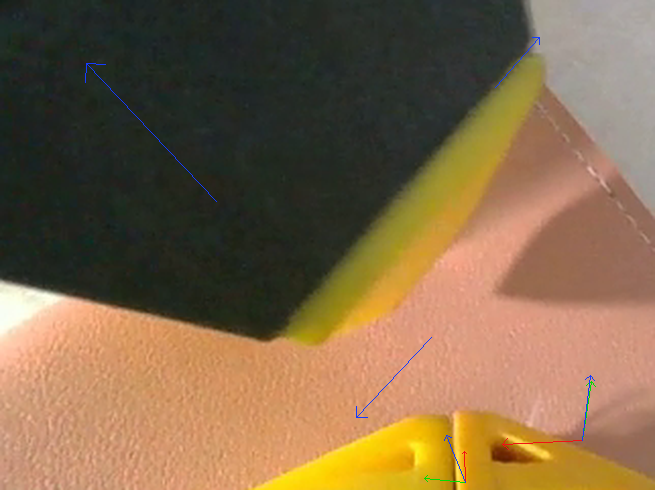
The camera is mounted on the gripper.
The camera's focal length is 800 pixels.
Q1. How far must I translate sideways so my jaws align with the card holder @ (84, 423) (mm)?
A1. 50 left

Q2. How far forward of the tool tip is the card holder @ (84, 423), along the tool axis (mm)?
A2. 12

